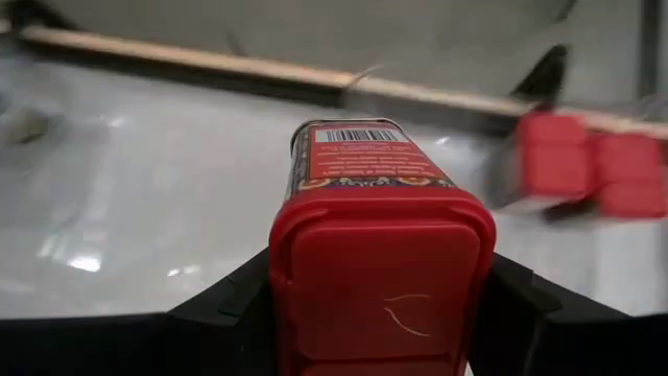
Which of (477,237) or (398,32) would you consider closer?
(477,237)

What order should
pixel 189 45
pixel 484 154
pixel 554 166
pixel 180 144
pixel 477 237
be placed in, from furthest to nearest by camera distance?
pixel 189 45
pixel 180 144
pixel 484 154
pixel 554 166
pixel 477 237

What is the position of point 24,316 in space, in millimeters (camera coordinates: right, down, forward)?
(-334, 135, 356)

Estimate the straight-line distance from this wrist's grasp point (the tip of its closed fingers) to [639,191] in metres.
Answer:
0.245

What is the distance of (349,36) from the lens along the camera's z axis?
41.7 cm

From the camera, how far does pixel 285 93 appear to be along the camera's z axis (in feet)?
1.206

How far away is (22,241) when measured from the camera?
37.6 cm

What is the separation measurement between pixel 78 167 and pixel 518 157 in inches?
18.09

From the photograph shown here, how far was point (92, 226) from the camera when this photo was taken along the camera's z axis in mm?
370

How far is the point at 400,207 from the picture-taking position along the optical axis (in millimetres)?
67

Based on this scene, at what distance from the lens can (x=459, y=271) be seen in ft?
0.233

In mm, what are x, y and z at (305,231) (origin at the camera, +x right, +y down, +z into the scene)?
(-6, 8, 66)

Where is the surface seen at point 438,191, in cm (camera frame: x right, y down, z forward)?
(2.1, 0.0, 7.1)

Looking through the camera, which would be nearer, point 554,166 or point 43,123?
point 554,166

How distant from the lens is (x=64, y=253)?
367mm

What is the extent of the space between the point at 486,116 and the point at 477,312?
302mm

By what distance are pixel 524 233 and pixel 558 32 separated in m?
0.262

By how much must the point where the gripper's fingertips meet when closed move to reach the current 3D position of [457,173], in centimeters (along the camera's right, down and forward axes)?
(10.9, -3.4, 22.9)

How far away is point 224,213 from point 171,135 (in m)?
0.114

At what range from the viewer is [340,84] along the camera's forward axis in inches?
14.10

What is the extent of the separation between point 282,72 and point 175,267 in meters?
0.236

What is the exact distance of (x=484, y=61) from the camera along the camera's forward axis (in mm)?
403

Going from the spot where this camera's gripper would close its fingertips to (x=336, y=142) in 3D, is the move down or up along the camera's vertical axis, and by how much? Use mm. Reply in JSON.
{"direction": "up", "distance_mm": 33}

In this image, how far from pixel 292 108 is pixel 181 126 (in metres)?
0.131

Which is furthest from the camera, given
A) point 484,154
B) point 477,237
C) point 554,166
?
point 484,154

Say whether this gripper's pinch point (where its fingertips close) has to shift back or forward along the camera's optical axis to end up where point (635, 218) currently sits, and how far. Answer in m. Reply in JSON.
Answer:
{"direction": "forward", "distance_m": 0.134}

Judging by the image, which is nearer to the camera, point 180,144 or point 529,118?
point 529,118
